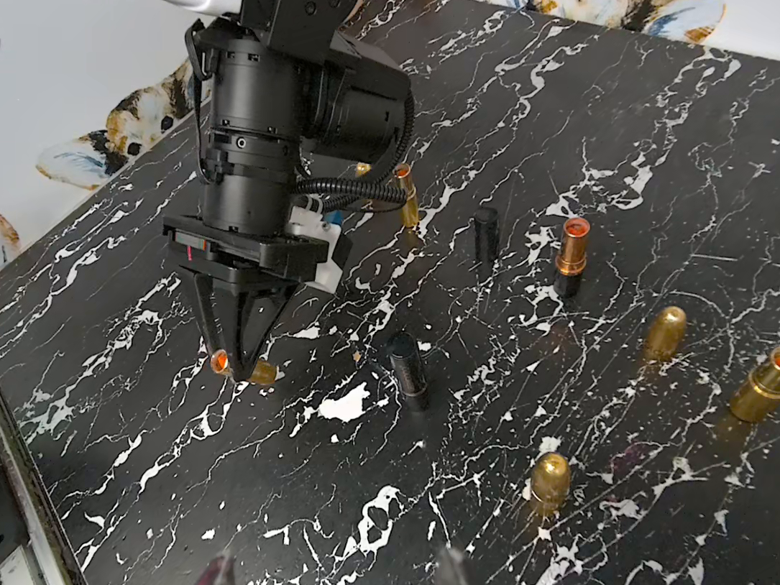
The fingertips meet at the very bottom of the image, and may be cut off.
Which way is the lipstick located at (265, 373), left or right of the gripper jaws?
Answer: Should be left.
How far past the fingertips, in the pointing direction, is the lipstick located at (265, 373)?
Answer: Looks like 23.0 cm.
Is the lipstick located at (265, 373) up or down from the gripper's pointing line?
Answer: It's down.
